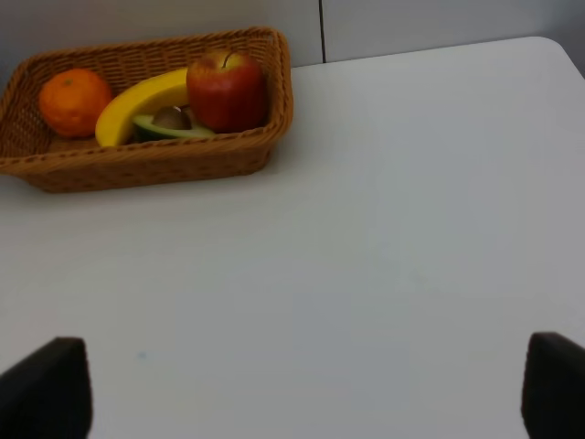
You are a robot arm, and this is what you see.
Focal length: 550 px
Q: What depth would a depth sensor at the camera report for the point at column 314, row 304 in centimetres? Just the number.
A: 43.9
Q: I'm trying to tell which is farther from the camera, the point at column 81, row 41 or the point at column 123, row 318.
A: point at column 81, row 41
Q: farther from camera: the point at column 49, row 265 than the point at column 235, row 30? Reply YES or NO.
A: NO
Q: Is the separation between the point at column 308, row 172 and the camera under 100cm? Reply YES or NO.
A: YES
Q: How much is the distance from the point at column 235, row 30 to the point at column 123, row 318 in centimetres? Just the number.
A: 33.8
